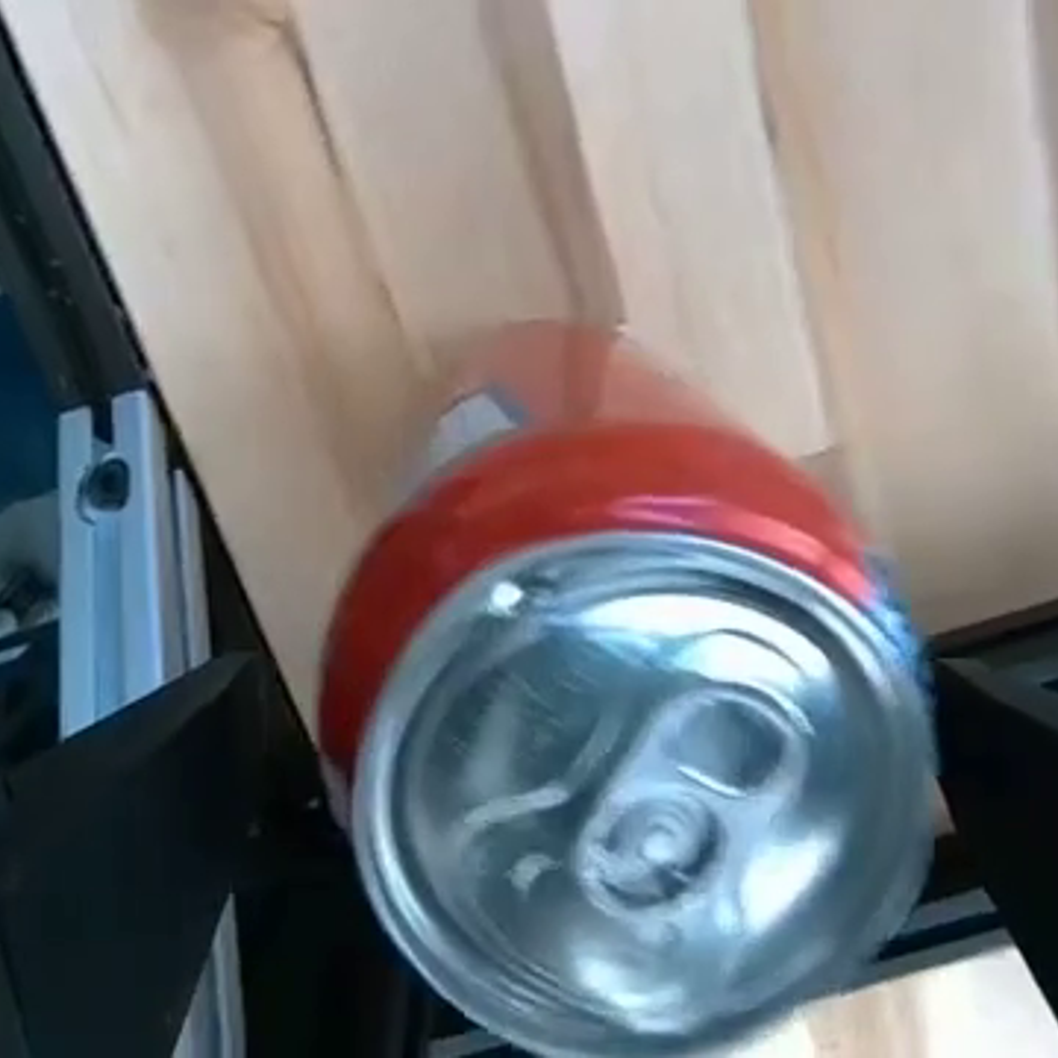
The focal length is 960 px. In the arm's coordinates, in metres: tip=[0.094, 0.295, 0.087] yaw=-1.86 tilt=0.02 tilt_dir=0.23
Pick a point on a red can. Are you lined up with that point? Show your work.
Red can: at (624, 709)
Spot straight below the gripper: (622, 690)
Error right in the picture ≈ -0.002 m
Error up in the picture ≈ 0.010 m
Picture right, in the arm's axes = (cos(yaw), sin(yaw)) = (cos(-1.86), sin(-1.86)) = (-0.285, -0.958)
Picture up, in the arm's axes = (-sin(yaw), cos(yaw)) = (0.958, -0.285)
Move = error right * picture right + error up * picture up = -0.002 * (-0.285, -0.958) + 0.010 * (0.958, -0.285) = (0.010, -0.001) m
Goal = tip + move = (0.094, 0.295) + (0.010, -0.001) = (0.104, 0.294) m
Length of the move = sqrt(0.010^2 + (-0.001)^2) = 0.010 m
Lined up (within 0.02 m)? 0.010 < 0.02, so yes
